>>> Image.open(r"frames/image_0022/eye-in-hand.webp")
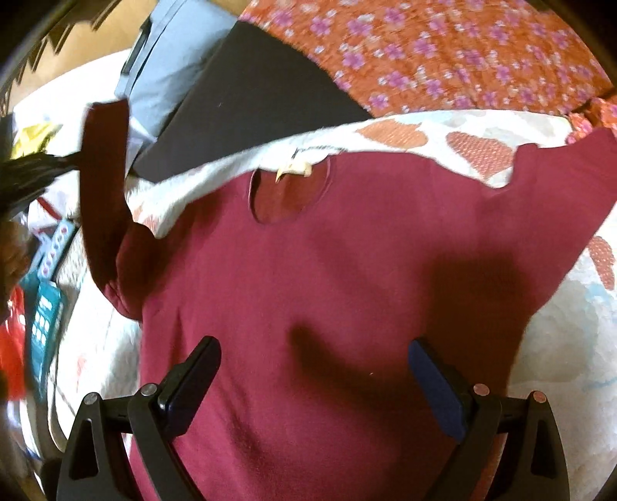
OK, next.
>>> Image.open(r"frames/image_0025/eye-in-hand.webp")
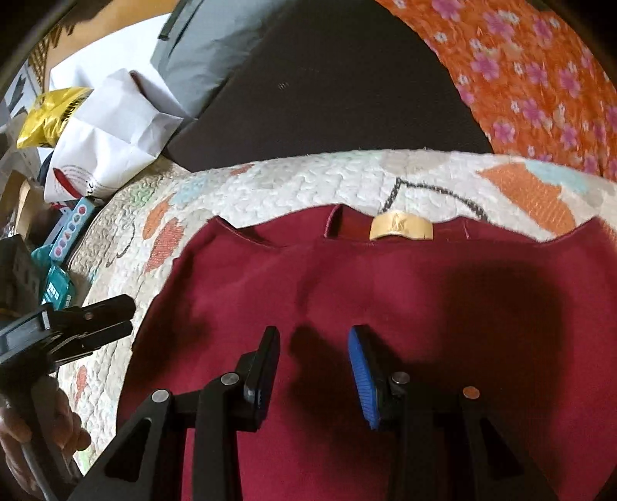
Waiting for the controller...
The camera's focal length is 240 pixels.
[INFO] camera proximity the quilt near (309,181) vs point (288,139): the quilt near (309,181)
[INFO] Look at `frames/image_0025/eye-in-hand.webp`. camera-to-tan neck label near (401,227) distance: 14.7 centimeters
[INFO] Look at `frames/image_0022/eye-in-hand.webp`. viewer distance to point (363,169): 21.6 centimeters
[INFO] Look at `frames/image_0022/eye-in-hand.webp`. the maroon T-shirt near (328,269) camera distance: 18.1 centimeters
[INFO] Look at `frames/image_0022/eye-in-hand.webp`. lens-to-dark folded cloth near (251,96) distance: 32.0 centimeters
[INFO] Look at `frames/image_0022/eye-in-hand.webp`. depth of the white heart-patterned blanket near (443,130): 22.9 centimeters
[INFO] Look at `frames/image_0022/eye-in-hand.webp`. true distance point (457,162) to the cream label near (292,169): 18.2 centimeters
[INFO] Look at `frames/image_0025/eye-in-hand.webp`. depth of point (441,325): 10.1 centimeters
